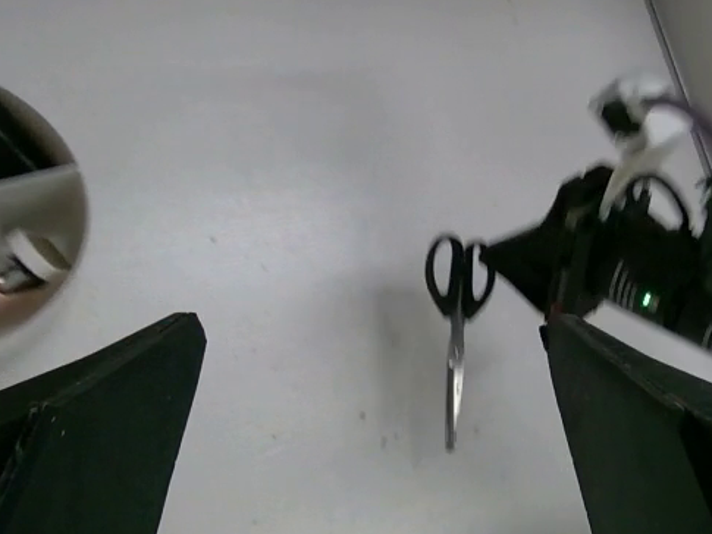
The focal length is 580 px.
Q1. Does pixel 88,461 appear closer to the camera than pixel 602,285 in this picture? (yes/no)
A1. yes

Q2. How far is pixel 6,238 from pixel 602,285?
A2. 32.1 centimeters

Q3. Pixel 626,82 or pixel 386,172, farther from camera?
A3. pixel 386,172

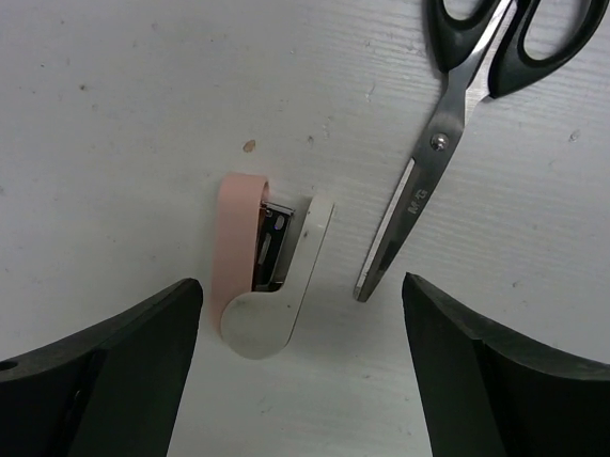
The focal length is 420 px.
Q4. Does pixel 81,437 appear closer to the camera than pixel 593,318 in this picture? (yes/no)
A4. yes

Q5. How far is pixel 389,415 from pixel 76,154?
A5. 17.3 centimeters

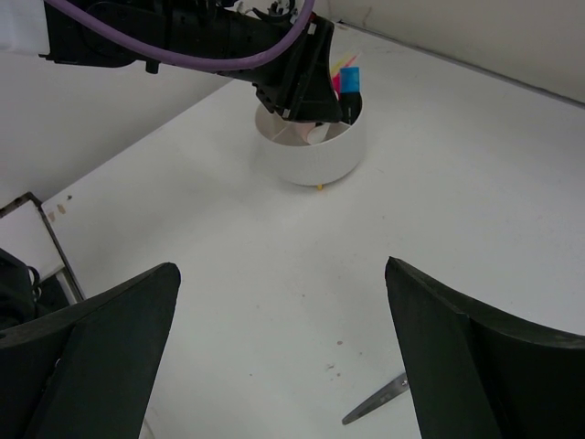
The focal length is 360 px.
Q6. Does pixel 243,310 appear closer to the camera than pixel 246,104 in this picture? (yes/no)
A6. yes

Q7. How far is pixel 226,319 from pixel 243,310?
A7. 2.3 centimeters

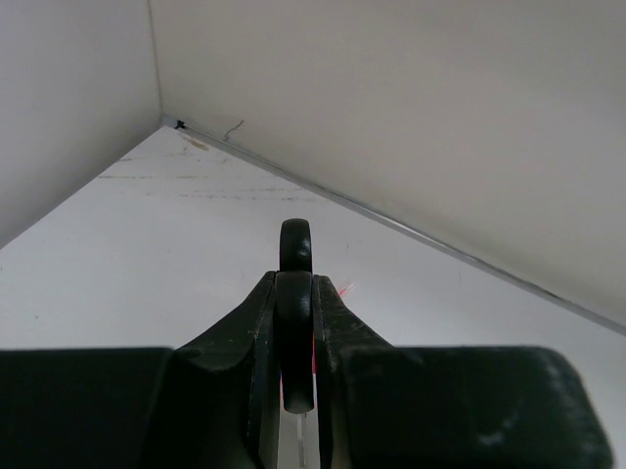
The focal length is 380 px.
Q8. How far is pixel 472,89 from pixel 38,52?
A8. 41.8 centimeters

